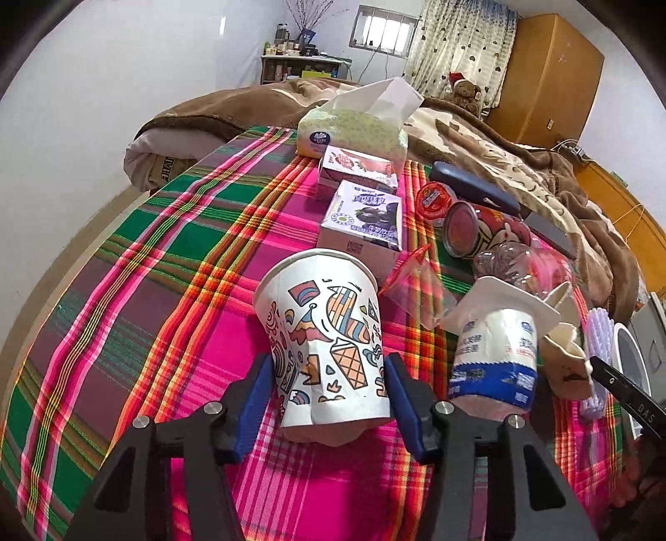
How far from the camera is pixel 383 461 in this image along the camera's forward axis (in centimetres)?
10.4

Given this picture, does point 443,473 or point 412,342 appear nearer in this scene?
point 443,473

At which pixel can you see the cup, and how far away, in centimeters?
(329, 333), 9.6 centimeters

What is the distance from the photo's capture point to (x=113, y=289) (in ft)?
0.427

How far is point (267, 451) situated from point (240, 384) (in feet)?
0.135

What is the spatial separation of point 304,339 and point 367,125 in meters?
0.277

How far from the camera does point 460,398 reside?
0.336ft

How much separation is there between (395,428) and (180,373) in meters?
0.115

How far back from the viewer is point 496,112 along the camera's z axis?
153.2 centimetres

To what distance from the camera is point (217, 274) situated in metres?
0.155

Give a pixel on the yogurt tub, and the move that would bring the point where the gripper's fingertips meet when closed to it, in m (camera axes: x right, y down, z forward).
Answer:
(495, 358), offset (0.076, -0.005, -0.034)

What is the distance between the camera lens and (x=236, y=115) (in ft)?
1.325

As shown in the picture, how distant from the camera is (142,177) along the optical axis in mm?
482

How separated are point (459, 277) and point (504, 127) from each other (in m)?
2.273

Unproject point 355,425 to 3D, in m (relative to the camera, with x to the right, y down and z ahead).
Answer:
(0.010, 0.054, 0.094)

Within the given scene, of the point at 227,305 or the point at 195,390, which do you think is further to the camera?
the point at 227,305

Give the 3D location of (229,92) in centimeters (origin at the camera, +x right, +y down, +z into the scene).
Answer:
(-25.6, -51.3, 47.0)

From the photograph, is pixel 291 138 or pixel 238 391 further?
pixel 291 138

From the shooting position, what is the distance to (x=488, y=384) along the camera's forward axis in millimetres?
92
